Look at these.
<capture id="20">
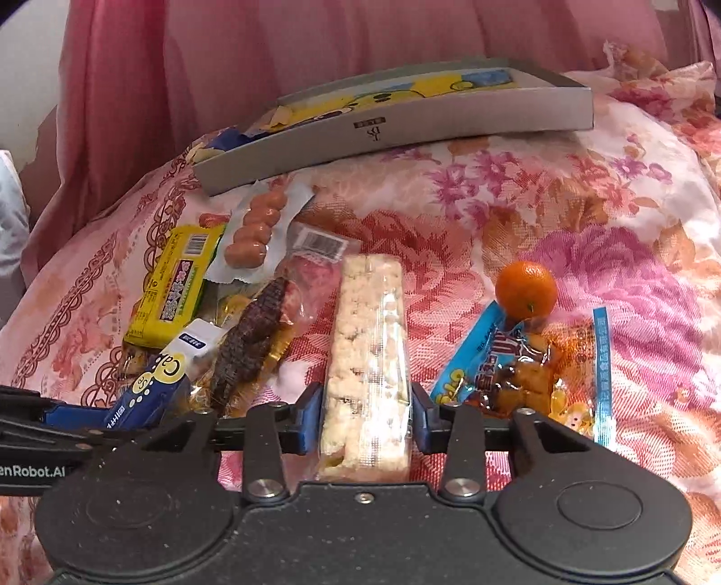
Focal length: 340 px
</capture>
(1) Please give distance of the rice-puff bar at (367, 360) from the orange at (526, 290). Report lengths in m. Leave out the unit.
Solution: 0.098
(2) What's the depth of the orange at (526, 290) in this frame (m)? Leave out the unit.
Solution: 0.168
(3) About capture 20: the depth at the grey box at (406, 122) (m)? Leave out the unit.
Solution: 0.220
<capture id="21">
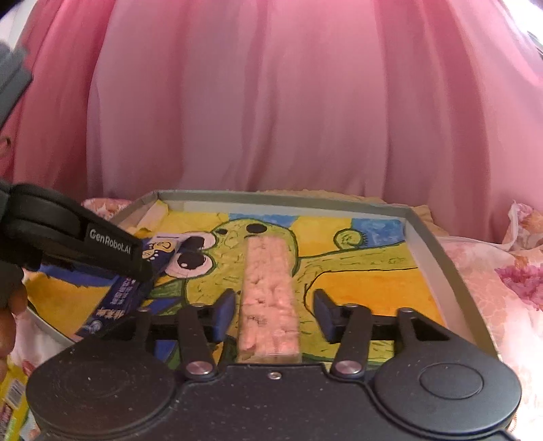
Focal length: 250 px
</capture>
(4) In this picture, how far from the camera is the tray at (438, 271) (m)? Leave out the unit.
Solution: 0.195
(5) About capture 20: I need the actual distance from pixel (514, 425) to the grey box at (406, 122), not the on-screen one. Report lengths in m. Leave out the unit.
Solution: 0.219
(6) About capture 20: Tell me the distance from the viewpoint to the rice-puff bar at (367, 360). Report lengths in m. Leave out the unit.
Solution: 0.133
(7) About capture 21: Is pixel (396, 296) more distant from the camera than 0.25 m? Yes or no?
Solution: no
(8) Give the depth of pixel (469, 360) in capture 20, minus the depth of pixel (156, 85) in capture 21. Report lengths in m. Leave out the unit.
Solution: -0.197
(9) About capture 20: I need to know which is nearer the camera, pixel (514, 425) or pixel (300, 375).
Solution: pixel (514, 425)
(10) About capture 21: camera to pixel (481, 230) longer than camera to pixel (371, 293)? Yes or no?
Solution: yes
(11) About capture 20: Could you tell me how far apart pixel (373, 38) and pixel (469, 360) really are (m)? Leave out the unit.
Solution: 0.576
